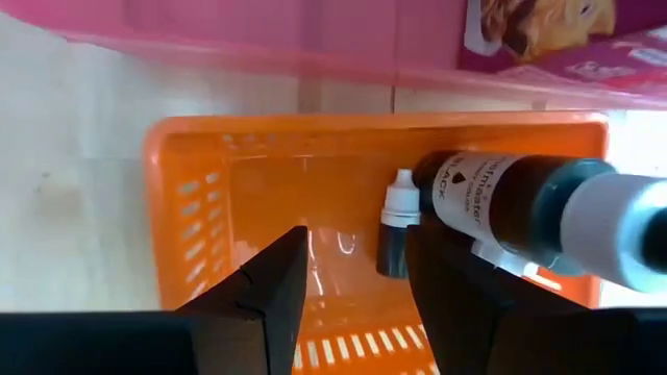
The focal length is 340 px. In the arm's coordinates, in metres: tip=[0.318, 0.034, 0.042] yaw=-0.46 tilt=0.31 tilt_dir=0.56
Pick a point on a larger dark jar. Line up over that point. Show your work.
Larger dark jar: at (511, 203)
Spot straight below the gripper: (336, 215)
Gap right in the picture ≈ 0.040 m
Gap up in the picture ≈ 0.014 m
Picture right, in the arm's axes = (cos(yaw), sin(yaw)) = (cos(-0.46), sin(-0.46)) = (0.896, -0.444)
Picture up, in the arm's axes = (-sin(yaw), cos(yaw)) = (0.444, 0.896)
Move = gap right * picture right + gap up * picture up = 0.040 * (0.896, -0.444) + 0.014 * (0.444, 0.896) = (0.042, -0.005) m
New position = tip + move = (0.318, 0.034) + (0.042, -0.005) = (0.360, 0.029) m
Length of the move = sqrt(0.042^2 + (-0.005)^2) = 0.042 m
Already lined up (within 0.02 m)? 0.042 >= 0.02, so no
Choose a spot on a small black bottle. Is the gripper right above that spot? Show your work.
Small black bottle: at (396, 234)
Spot straight below the gripper: (336, 215)
Gap right in the picture ≈ 0.024 m
Gap up in the picture ≈ -0.007 m
Picture right, in the arm's axes = (cos(yaw), sin(yaw)) = (cos(-0.46), sin(-0.46)) = (0.896, -0.444)
Picture up, in the arm's axes = (-sin(yaw), cos(yaw)) = (0.444, 0.896)
Move = gap right * picture right + gap up * picture up = 0.024 * (0.896, -0.444) + (-0.007) * (0.444, 0.896) = (0.018, -0.017) m
New position = tip + move = (0.318, 0.034) + (0.018, -0.017) = (0.336, 0.017) m
Length of the move = sqrt(0.018^2 + (-0.017)^2) = 0.025 m
Lined up (within 0.02 m)? 0.025 >= 0.02, so no
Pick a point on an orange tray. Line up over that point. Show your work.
Orange tray: at (262, 168)
Spot straight below the gripper: (336, 215)
Gap right in the picture ≈ -0.034 m
Gap up in the picture ≈ 0.022 m
Picture right, in the arm's axes = (cos(yaw), sin(yaw)) = (cos(-0.46), sin(-0.46)) = (0.896, -0.444)
Picture up, in the arm's axes = (-sin(yaw), cos(yaw)) = (0.444, 0.896)
Move = gap right * picture right + gap up * picture up = -0.034 * (0.896, -0.444) + 0.022 * (0.444, 0.896) = (-0.021, 0.035) m
New position = tip + move = (0.318, 0.034) + (-0.021, 0.035) = (0.297, 0.069) m
Length of the move = sqrt((-0.021)^2 + 0.035^2) = 0.041 m
Already lined up (within 0.02 m)? 0.041 >= 0.02, so no
